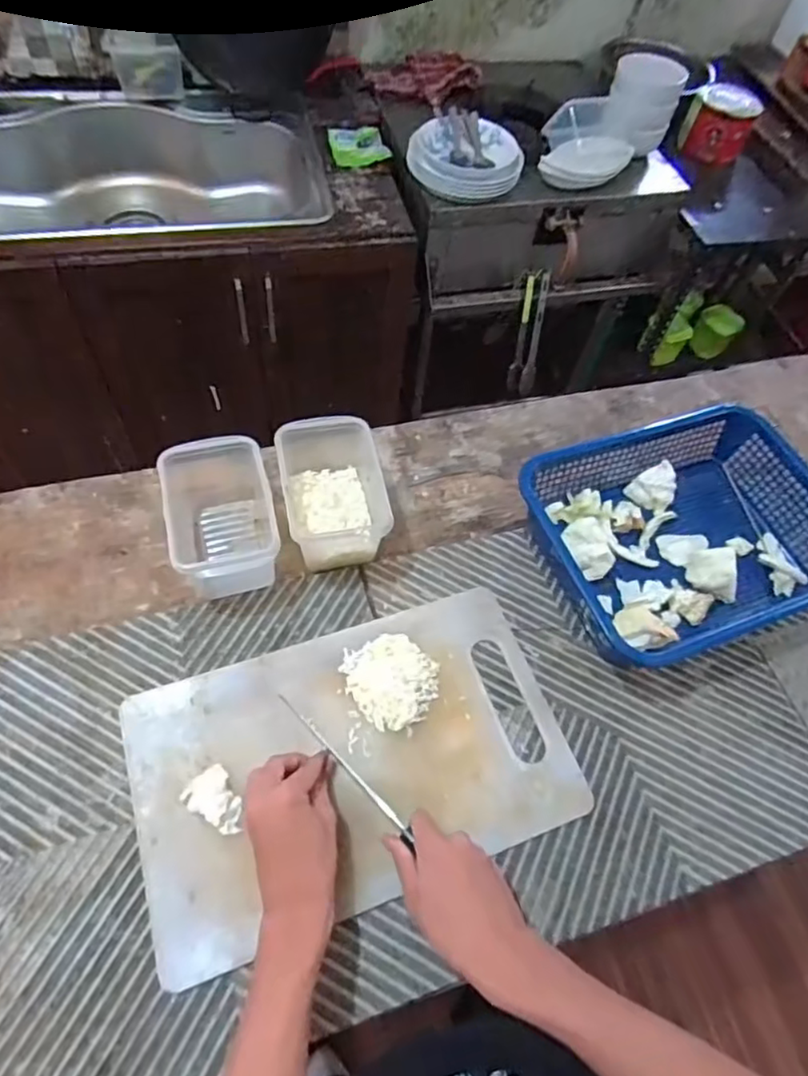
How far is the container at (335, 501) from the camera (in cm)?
69.1
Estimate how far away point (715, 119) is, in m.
1.288
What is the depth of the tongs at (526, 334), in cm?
138.0
